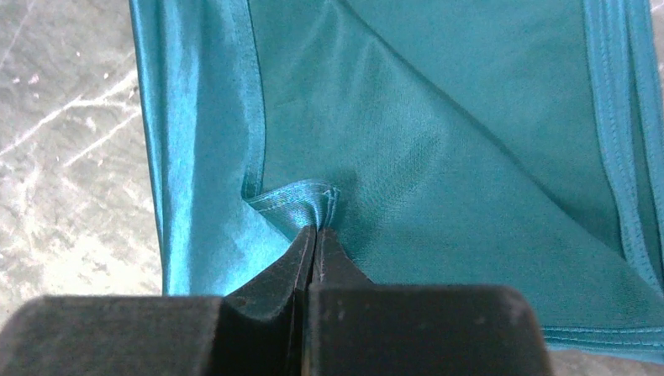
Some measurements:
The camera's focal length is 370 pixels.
(1) What's the length of the vector from the spot at [257, 76] to the spot at [331, 261] (centimetres)?
Solution: 12.4 cm.
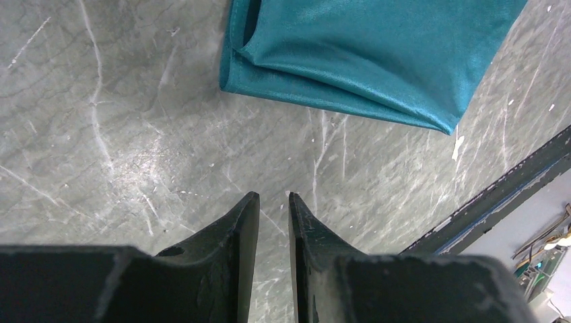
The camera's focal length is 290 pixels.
(2) What's the length of the vector from the spot at [68, 210] to the spot at [81, 225] (centimetres)?
Solution: 1.3 cm.
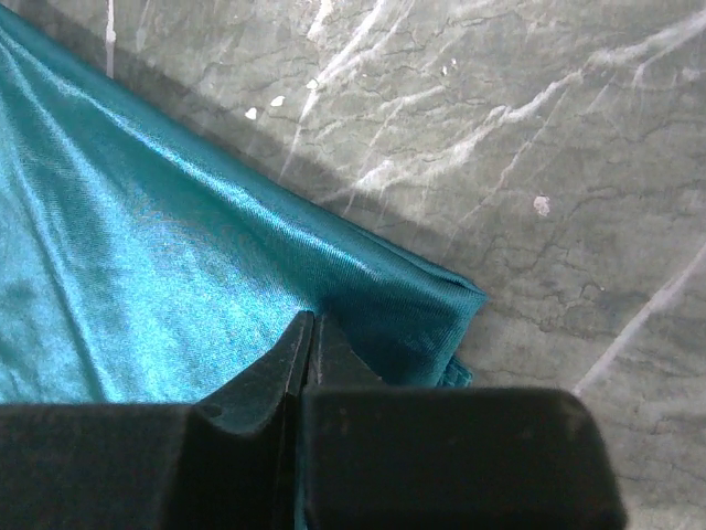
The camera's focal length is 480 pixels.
(3) What's the length of the vector from the spot at [487, 484] to the spot at [88, 282] (centimetres)?
Solution: 21.4 cm.
